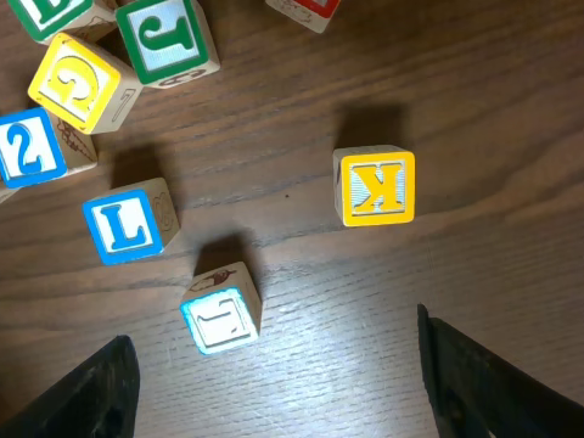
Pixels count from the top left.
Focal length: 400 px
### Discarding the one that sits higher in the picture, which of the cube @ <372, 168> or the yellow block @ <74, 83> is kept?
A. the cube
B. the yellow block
A. the cube

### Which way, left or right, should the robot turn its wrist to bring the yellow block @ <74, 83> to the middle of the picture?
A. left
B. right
A. left

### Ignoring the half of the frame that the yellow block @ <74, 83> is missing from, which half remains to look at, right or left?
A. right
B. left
B. left

